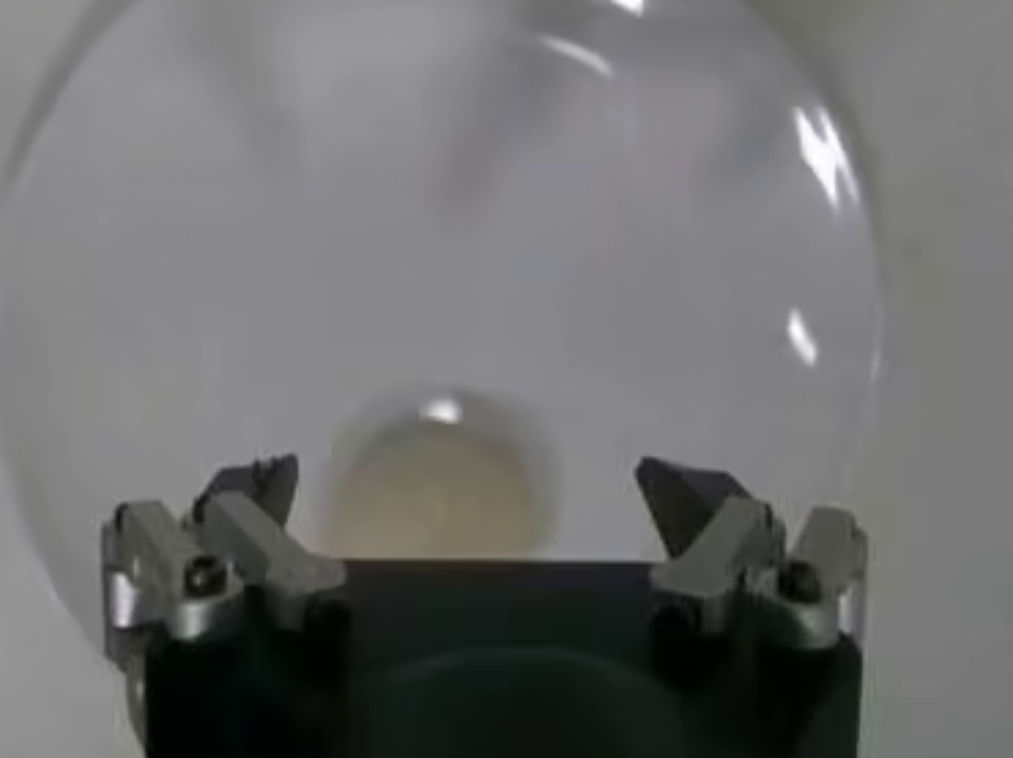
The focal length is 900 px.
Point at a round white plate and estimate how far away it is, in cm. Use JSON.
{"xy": [439, 157], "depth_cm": 32.8}
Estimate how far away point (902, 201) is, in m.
0.36
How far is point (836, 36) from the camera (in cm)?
34.9
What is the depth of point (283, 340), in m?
0.33
